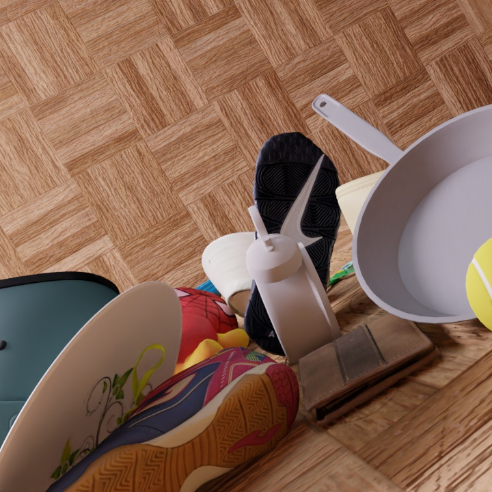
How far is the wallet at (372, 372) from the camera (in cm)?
47.4
